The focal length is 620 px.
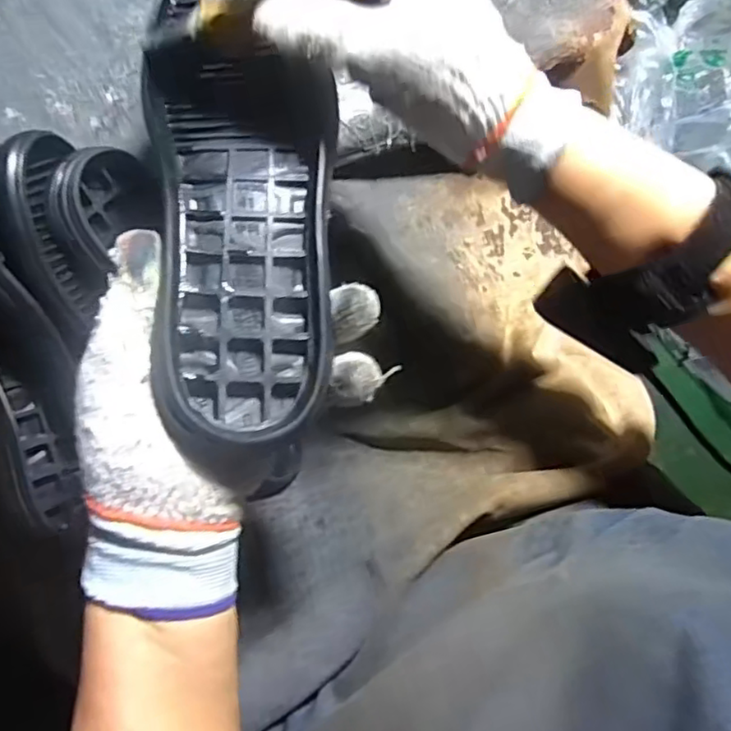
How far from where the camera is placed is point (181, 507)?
27.7 centimetres

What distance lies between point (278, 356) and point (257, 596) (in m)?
0.236

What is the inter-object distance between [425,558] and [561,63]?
0.376 meters

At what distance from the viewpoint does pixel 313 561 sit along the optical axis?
461mm

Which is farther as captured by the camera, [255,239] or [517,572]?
[517,572]

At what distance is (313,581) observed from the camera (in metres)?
0.450

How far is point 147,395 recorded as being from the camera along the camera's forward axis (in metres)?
0.270

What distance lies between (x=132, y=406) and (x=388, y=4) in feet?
0.680

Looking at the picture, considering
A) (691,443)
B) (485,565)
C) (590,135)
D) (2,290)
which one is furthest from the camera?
(691,443)

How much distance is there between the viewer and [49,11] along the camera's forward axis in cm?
43.7

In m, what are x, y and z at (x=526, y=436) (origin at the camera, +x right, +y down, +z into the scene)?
(0.115, 0.048, 0.456)

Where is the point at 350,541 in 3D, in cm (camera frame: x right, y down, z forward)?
(-1.1, 12.2, 45.6)

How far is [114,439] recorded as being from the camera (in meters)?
0.264

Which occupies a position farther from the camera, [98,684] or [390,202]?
[390,202]

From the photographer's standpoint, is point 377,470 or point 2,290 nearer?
point 2,290

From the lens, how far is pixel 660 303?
12.01 inches

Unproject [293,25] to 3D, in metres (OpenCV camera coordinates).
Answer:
(-0.032, -0.150, 0.255)

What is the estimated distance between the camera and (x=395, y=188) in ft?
1.613

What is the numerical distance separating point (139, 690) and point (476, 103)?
0.960ft

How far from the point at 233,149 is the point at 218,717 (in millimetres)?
265

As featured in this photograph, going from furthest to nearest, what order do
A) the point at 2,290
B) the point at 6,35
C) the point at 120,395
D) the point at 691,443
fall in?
1. the point at 691,443
2. the point at 6,35
3. the point at 2,290
4. the point at 120,395

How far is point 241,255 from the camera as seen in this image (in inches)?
11.44

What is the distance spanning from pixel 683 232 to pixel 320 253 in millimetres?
168
